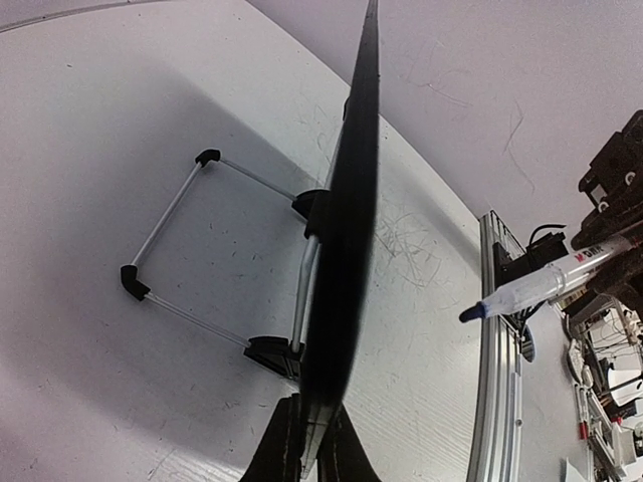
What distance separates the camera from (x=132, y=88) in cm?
29.1

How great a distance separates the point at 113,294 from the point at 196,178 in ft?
0.43

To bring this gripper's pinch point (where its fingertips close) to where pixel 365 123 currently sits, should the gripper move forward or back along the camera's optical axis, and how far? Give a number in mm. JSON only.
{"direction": "back", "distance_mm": 33}

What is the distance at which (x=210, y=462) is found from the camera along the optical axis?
0.572 ft

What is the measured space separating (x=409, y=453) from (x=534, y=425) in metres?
0.34

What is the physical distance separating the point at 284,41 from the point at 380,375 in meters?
0.58

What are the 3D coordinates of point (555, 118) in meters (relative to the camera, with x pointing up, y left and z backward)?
(0.231, -0.482, -0.536)

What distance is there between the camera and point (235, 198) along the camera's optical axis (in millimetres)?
303

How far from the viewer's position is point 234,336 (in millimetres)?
234

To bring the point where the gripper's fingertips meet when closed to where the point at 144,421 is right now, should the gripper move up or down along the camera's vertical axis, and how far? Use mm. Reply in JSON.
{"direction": "down", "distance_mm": 59}

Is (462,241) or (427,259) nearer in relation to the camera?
(427,259)

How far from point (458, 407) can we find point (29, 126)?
511mm

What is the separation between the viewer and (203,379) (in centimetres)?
20.3

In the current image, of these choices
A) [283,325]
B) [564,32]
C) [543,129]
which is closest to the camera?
[283,325]

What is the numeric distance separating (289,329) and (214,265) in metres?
0.08

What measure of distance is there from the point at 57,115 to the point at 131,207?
0.12m

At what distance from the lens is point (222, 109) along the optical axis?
14.13 inches

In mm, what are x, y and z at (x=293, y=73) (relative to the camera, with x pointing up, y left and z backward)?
(263, 31, -516)

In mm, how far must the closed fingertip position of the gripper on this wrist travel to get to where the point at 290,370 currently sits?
147

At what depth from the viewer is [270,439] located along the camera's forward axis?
6.8 cm

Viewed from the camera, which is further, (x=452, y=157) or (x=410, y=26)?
(x=452, y=157)

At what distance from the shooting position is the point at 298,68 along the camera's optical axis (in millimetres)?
536

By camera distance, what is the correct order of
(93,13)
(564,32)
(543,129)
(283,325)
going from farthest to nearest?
1. (543,129)
2. (564,32)
3. (93,13)
4. (283,325)

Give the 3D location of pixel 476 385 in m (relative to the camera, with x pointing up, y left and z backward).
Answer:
(-0.195, -0.213, -0.381)

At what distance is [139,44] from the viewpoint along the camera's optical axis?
0.33 m

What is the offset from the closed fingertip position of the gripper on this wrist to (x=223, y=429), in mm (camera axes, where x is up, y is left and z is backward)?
(-74, 58, -98)

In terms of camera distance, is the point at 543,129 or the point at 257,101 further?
the point at 543,129
